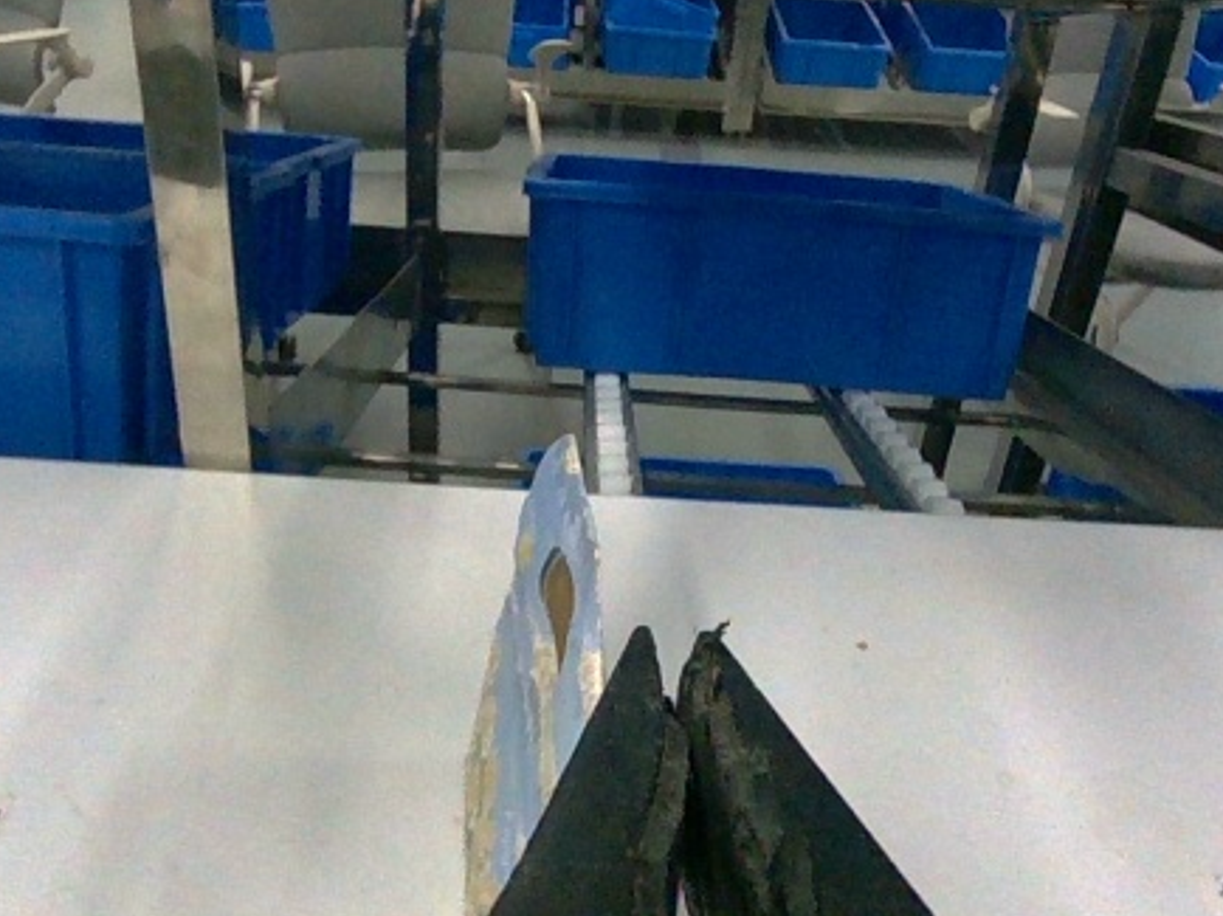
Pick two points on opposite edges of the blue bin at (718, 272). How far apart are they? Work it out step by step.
Actual size: about 42.3 cm
Edge pixels: (528, 259), (1026, 294)
Size in pixels = sqrt((1026 - 528)^2 + (294 - 259)^2) = 499 px
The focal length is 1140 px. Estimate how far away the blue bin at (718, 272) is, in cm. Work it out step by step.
Depth = focal length * actual size / size in pixels = 1140 * 42.3 / 499 = 96.6 cm
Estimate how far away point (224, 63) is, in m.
0.53
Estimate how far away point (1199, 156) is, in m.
1.08
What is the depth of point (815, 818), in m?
0.07
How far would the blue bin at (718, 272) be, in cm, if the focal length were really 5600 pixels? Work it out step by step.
Depth = focal length * actual size / size in pixels = 5600 * 42.3 / 499 = 474.7 cm
